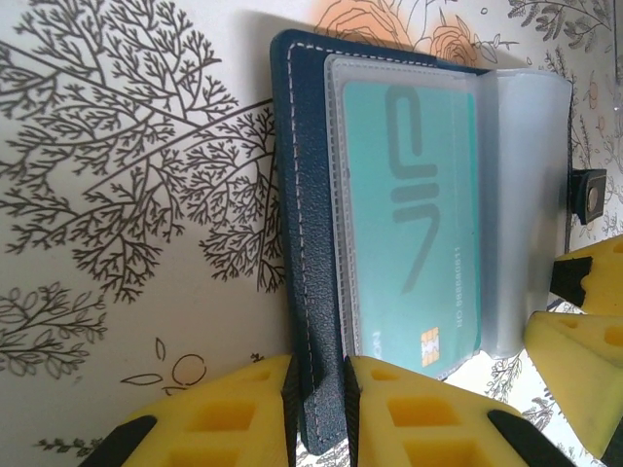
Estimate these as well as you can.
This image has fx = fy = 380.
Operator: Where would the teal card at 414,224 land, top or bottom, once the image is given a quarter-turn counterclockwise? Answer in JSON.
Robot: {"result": "top"}
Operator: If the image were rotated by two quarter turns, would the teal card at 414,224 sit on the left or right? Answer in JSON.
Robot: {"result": "left"}
